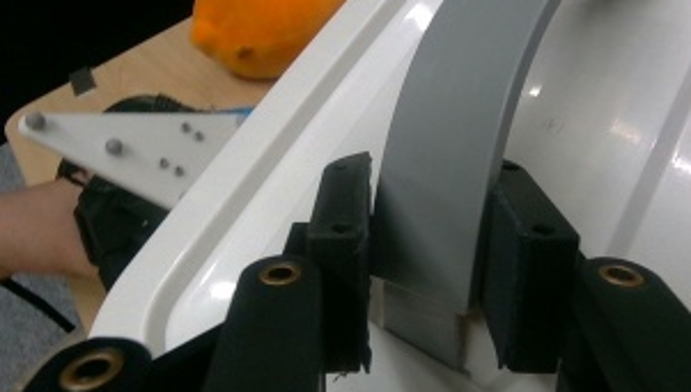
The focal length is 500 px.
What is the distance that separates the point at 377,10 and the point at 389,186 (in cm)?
9.9

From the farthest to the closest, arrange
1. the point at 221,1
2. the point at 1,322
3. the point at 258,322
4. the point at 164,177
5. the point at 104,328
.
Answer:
the point at 1,322
the point at 221,1
the point at 164,177
the point at 104,328
the point at 258,322

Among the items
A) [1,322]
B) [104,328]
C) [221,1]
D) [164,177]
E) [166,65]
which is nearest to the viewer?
[104,328]

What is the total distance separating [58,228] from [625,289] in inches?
10.35

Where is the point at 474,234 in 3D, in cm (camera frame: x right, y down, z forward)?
(2.2, 0.7, 8.6)

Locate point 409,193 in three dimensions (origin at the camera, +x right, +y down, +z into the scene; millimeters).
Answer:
(12, 0, 93)

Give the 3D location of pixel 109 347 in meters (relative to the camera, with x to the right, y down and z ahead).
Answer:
(-0.029, 0.019, 0.063)

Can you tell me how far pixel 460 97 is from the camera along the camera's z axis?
88mm

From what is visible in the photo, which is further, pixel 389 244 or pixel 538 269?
pixel 389 244

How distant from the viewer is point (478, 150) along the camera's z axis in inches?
3.33

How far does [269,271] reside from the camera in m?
0.074

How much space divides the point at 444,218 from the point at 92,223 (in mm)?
202

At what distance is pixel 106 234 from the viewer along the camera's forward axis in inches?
9.49

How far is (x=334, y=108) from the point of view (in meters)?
0.161

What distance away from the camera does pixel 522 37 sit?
3.29 inches

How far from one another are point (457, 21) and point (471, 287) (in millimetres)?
49

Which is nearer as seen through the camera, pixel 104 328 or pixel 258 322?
pixel 258 322

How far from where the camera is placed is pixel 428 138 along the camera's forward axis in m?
0.091

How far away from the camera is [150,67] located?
0.517 meters

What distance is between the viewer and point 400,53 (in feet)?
0.543

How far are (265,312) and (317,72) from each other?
0.113 meters

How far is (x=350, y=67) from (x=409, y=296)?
95 mm

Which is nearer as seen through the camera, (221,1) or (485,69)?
(485,69)
